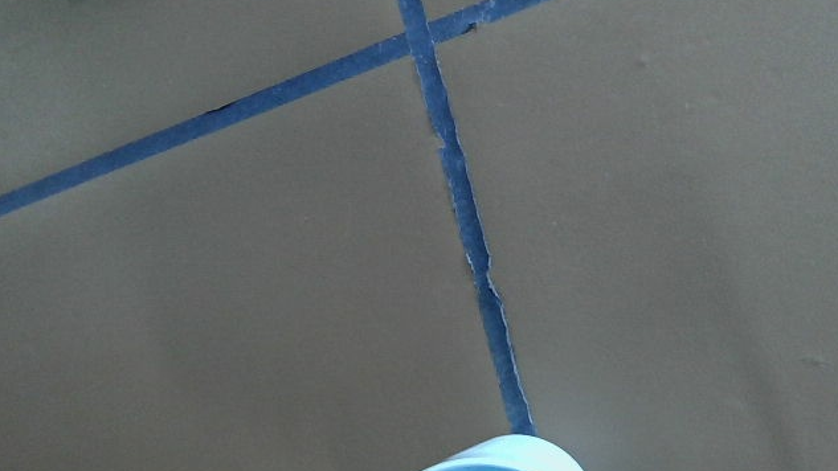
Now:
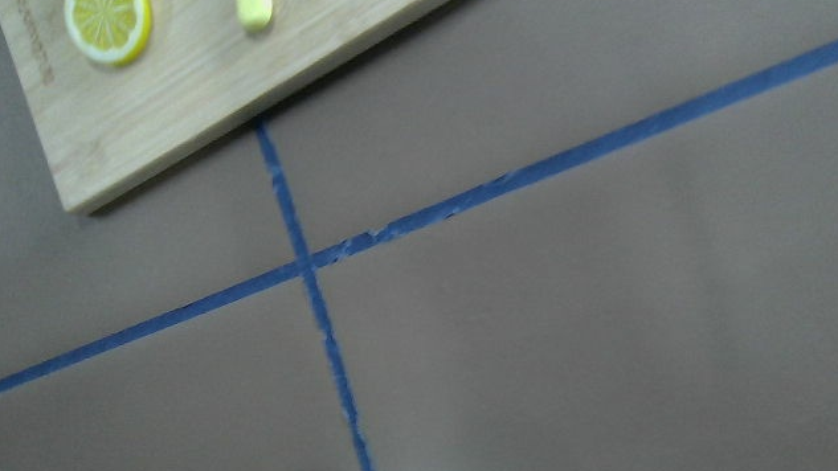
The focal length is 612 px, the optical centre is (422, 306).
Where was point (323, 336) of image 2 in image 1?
[441, 143]
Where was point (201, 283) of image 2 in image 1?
[252, 76]
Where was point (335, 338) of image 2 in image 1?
[460, 145]
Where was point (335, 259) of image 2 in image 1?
[468, 28]
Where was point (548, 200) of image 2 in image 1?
out of view
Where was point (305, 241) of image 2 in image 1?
[420, 4]
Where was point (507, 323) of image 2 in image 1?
[746, 107]
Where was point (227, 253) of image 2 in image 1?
[295, 29]
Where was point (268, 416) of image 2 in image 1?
[342, 268]
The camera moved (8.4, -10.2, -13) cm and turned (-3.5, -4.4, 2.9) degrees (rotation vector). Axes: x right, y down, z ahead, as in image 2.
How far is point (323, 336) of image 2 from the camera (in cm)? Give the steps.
Match in image 1: (441, 143)
Lens distortion: small
With the camera's turn undone = (441, 143) rotated by (3.5, 4.4, -2.9) degrees = (480, 99)
Parallax in y = 99 - 336 = -237 px
Pixels from centre = 99 - 306 = -207 px
Depth = (focal length · move down - pixels from centre · move ahead) / parallax = (612 · (-10.2) - (-207) · (-13)) / (-237) = (-6242.4 - 2691) / (-237) = -8933.4 / (-237) = 37.7 cm
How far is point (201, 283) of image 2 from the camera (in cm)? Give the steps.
Match in image 1: (252, 76)
Lens distortion: small
With the camera's turn undone = (252, 76) rotated by (3.5, 4.4, -2.9) degrees = (286, 45)
Parallax in y = 45 - 283 = -238 px
Pixels from centre = 45 - 306 = -261 px
Depth = (focal length · move down - pixels from centre · move ahead) / parallax = (612 · (-10.2) - (-261) · (-13)) / (-238) = (-6242.4 - 3393) / (-238) = -9635.4 / (-238) = 40.5 cm
